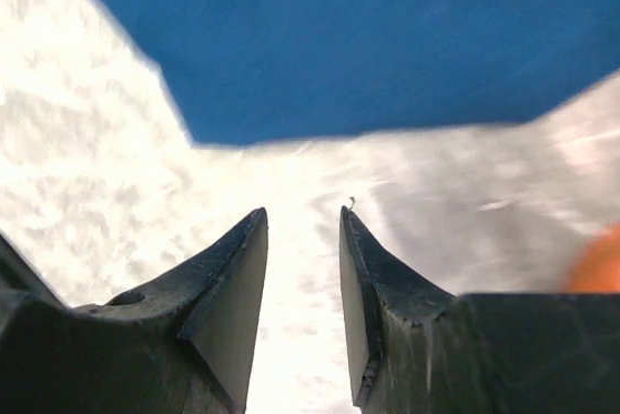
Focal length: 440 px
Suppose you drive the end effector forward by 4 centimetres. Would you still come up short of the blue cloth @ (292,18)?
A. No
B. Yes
B.
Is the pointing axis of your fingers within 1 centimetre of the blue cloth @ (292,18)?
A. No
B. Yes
A.
